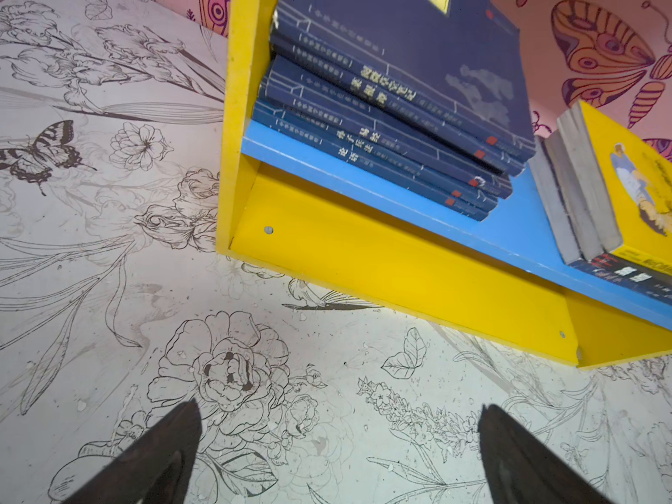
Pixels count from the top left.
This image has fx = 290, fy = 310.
tcp to the yellow cover at (671, 232) along the approach axis, how far
Say it as you would aloud.
Seventeen centimetres.
to reach the yellow cover at (671, 232) do the jaws go right? Return a boolean.
True
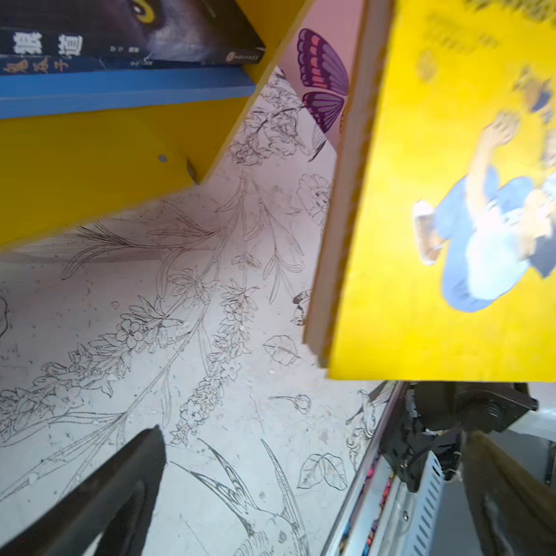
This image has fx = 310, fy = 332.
tcp to the top book at (204, 31) along the approach axis, how far
Say it as you would aloud.
Twenty-one centimetres.
to reach the top book at (204, 31) do the jaws go right? Return a boolean.
False
